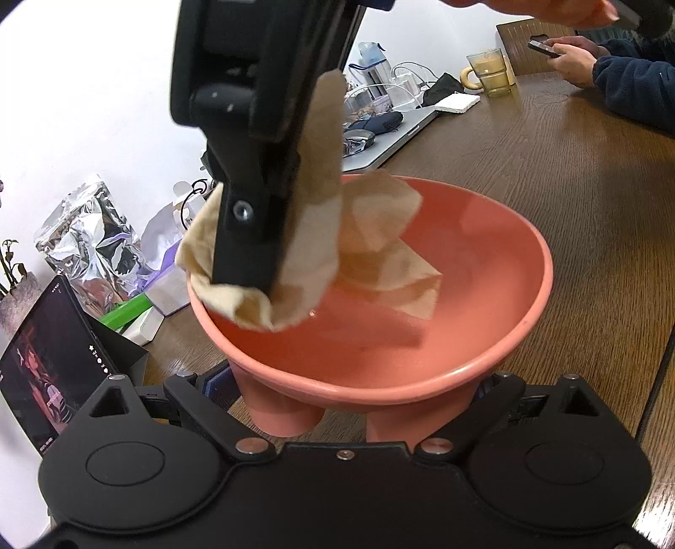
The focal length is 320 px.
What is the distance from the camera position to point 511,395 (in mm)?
77

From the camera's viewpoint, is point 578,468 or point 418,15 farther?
point 418,15

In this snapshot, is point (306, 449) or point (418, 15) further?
point (418, 15)

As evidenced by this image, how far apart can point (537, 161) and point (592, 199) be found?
0.109 metres

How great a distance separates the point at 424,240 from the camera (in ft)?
0.518

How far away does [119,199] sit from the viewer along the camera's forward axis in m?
0.538

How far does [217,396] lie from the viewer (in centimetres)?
10.0

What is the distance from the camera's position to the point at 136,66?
487 millimetres

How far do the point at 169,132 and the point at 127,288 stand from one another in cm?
36.2

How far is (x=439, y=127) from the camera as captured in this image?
549mm

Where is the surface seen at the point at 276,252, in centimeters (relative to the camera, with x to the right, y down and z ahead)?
(-1.8, -0.7, 8.3)

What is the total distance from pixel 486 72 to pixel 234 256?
0.767 m

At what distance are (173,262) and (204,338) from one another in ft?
0.510

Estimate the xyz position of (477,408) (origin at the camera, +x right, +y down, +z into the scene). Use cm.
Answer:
(3.5, 3.4, 7.3)

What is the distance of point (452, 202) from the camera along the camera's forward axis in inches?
5.85

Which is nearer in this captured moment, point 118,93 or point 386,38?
point 118,93

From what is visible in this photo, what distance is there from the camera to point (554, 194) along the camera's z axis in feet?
0.788

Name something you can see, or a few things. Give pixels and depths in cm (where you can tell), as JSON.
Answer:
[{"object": "cloth", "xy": [367, 220]}, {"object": "salmon-pink bowl", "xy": [484, 304], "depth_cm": 13.3}, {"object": "laptop", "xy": [394, 136], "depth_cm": 55.6}]
